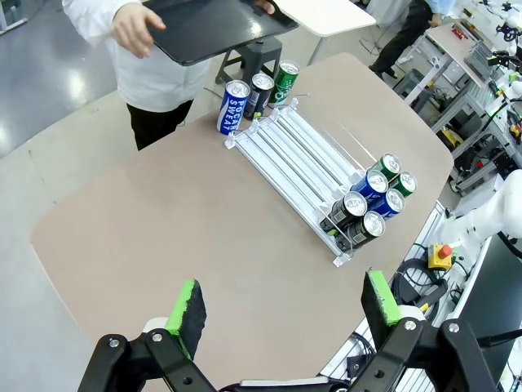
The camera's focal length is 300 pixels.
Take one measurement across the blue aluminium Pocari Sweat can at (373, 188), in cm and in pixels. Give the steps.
Physical span ~ 5.1 cm
Edges: (363, 178), (381, 196)
Span in the image = sqrt((381 - 363)**2 + (196 - 178)**2) = 25 px
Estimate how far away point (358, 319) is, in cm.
58.0
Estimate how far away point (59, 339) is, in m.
1.050
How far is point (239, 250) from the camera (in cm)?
57.8
